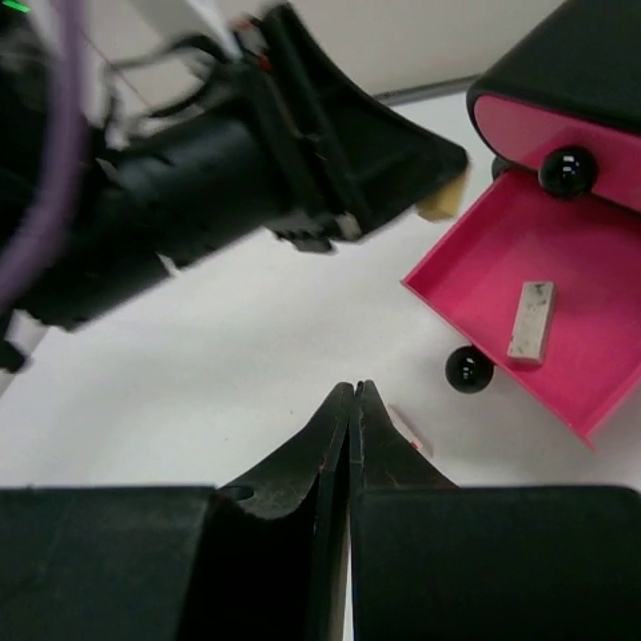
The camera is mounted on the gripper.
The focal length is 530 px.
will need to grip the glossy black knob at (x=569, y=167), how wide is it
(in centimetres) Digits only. 2.8
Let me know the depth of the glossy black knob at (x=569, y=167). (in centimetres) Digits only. 27.0
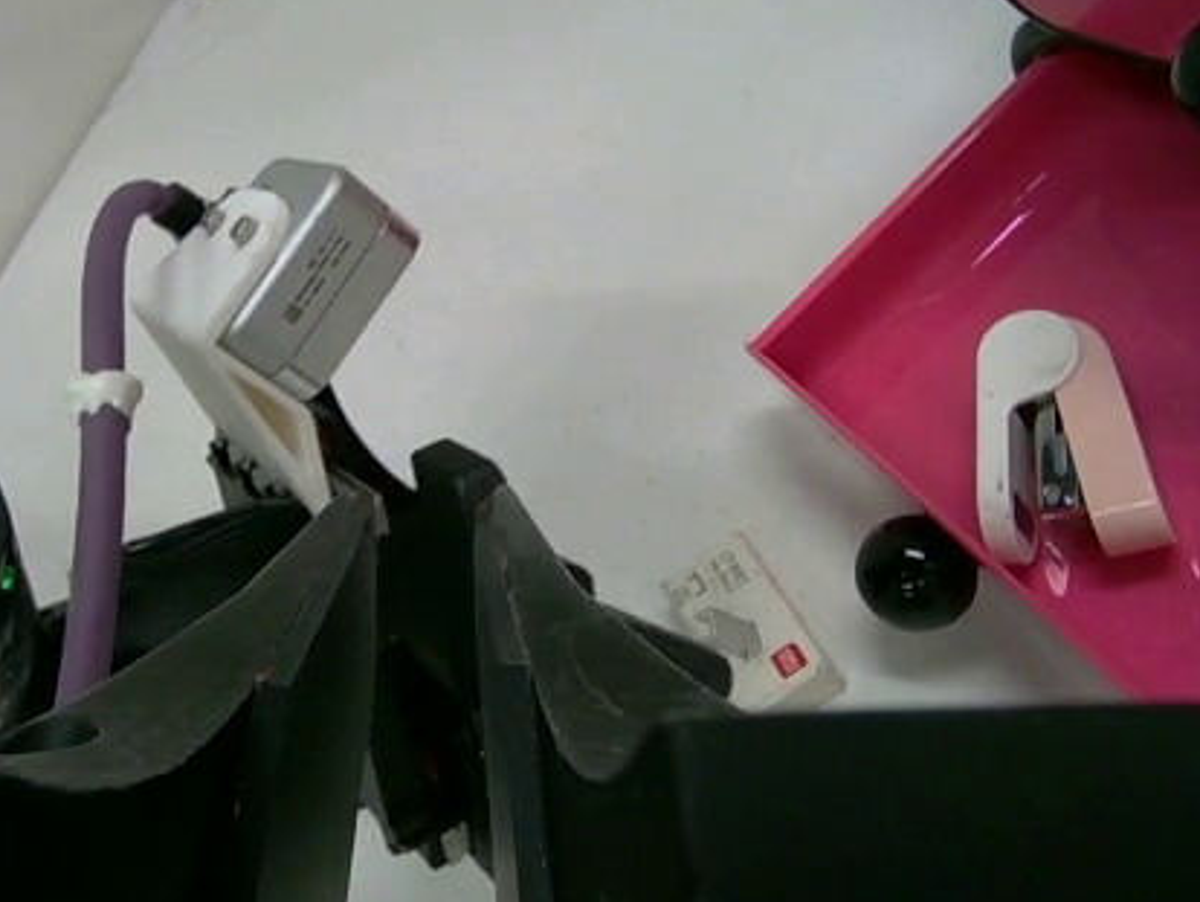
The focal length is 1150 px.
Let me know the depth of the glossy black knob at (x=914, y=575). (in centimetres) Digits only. 28.4
